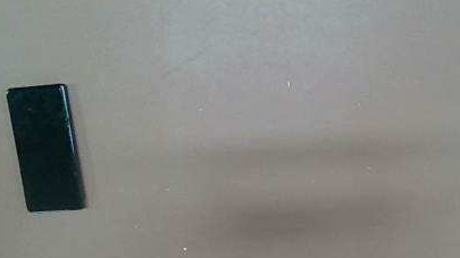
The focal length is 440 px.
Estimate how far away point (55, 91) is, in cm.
52.9
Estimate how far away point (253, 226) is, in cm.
56.8
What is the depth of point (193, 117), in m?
0.542
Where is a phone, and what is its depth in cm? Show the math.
Location: (47, 146)
Endpoints: (35, 86), (56, 210)
Span in pixels = √((56 − 35)² + (210 − 86)²) = 126 px
True span ≈ 15.6 cm
Distance from the camera = focal length × true span ÷ span in pixels = 440 × 15.6 ÷ 126 = 54.5 cm
